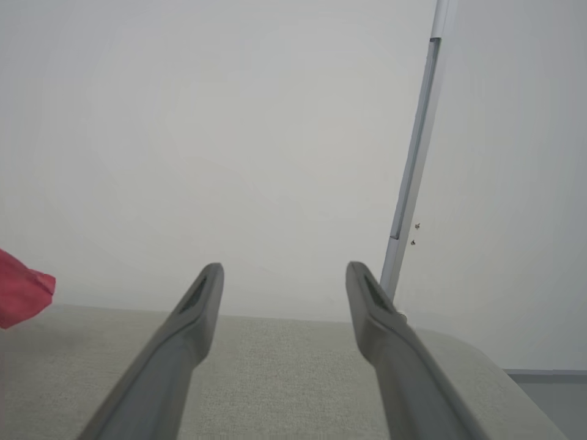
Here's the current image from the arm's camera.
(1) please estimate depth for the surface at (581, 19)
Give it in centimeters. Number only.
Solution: 58.0
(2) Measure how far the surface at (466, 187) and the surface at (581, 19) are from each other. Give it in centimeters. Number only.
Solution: 36.2
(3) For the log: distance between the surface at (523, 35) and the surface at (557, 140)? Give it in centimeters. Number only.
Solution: 22.4
